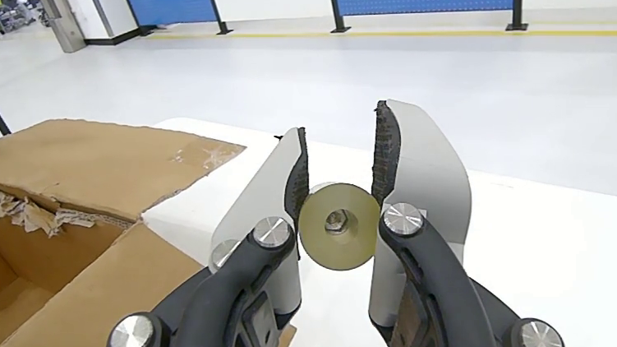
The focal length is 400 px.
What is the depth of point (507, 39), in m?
2.512
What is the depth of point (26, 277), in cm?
41.9
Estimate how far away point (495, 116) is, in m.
1.780
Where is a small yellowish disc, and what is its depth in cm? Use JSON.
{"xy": [336, 236], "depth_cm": 11.6}
